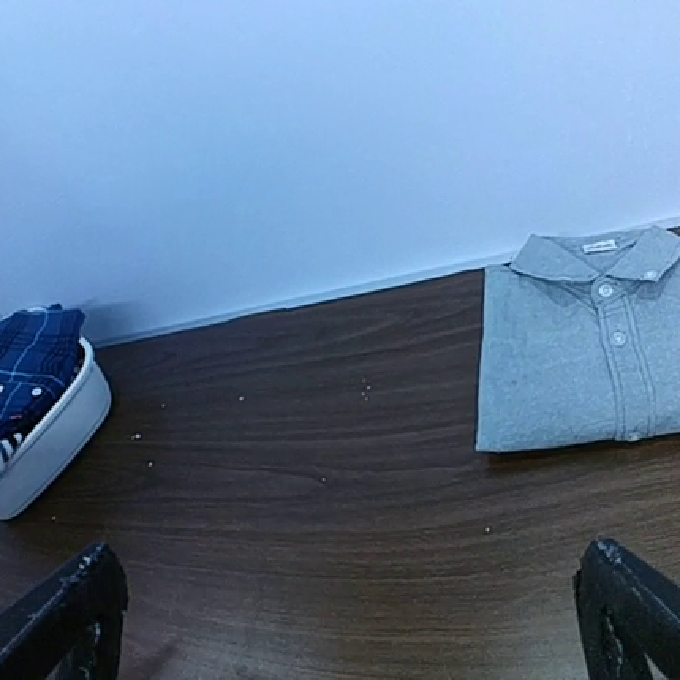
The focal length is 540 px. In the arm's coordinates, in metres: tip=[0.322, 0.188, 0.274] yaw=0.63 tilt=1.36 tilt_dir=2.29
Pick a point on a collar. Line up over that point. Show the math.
Collar: at (552, 260)
Going straight down, the gripper lands: below the picture
Error right in the picture ≈ 0.114 m
Error up in the picture ≈ 0.350 m
Picture right, in the arm's axes = (cos(yaw), sin(yaw)) = (cos(0.63), sin(0.63)) = (0.808, 0.589)
Picture up, in the arm's axes = (-sin(yaw), cos(yaw)) = (-0.589, 0.808)
Move = error right × picture right + error up × picture up = 0.114 × (0.808, 0.589) + 0.350 × (-0.589, 0.808) = (-0.114, 0.350) m
Goal = tip + move = (0.322, 0.188) + (-0.114, 0.350) = (0.208, 0.538) m
Distance to move = √((-0.114)² + 0.350²) = 0.368 m
Lined up before the move (within 0.02 m)? 0.368 ≥ 0.02, so no
